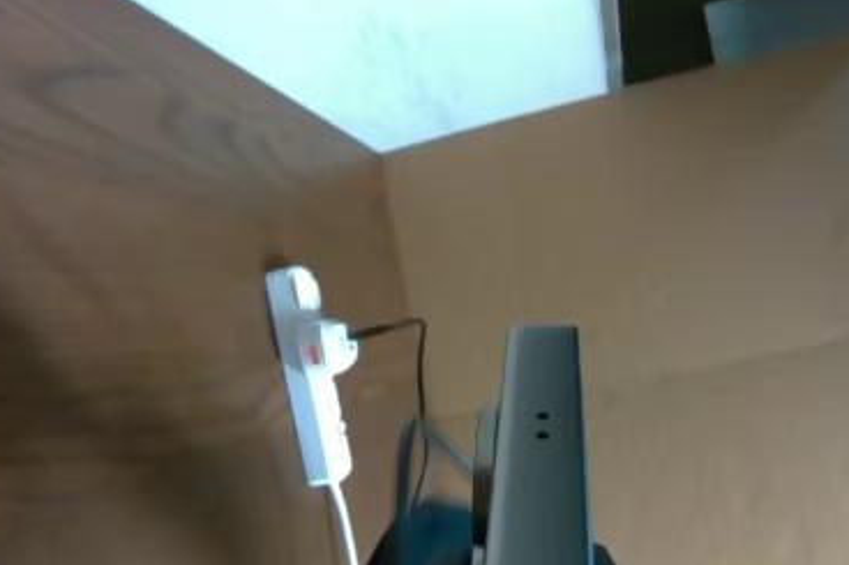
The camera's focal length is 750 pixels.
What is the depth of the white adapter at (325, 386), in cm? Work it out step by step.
Actual size ≈ 21.2 cm
Opposite edges: (299, 267), (346, 476)
Apparent size = √((346 - 299)² + (476 - 267)²) = 214 px
Distance from the camera = focal length · actual size / apparent size = 750 · 21.2 / 214 = 74.3 cm
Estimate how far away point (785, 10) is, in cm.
103.5
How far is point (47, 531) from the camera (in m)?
0.403
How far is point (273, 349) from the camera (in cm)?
70.8
